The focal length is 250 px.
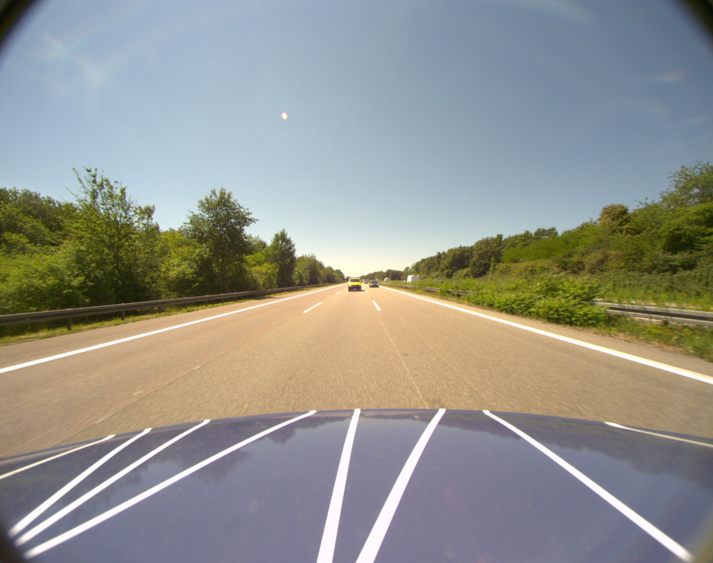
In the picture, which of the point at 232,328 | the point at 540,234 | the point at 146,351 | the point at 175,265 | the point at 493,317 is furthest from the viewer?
the point at 540,234

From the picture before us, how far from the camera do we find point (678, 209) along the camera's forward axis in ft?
82.6

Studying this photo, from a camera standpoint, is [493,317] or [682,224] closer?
[493,317]

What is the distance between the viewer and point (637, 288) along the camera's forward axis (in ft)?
85.1

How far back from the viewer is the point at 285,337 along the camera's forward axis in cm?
753

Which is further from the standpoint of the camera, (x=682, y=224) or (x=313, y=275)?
(x=313, y=275)

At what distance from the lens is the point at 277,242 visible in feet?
149

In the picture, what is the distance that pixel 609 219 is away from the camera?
35.7 meters

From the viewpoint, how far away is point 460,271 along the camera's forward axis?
78008 mm

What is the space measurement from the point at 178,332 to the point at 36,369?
11.4 ft

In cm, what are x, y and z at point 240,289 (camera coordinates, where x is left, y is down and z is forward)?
(1371, 55, 2929)

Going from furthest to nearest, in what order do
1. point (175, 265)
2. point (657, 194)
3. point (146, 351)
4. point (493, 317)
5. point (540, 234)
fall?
point (540, 234), point (657, 194), point (175, 265), point (493, 317), point (146, 351)

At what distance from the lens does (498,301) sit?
1186 centimetres

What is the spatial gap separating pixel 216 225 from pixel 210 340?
21533mm

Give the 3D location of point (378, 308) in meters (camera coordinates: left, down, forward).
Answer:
(-1.14, 1.38, 14.20)

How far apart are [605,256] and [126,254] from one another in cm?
4888

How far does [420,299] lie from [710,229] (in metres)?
27.5

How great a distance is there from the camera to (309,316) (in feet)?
38.4

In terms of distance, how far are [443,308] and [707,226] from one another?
101 feet

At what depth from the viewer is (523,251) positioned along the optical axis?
57.0 metres

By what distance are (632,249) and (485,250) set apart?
37439 millimetres

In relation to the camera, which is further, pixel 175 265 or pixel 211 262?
pixel 211 262

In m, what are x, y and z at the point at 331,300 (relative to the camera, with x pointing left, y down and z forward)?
(2.13, 1.36, 20.49)
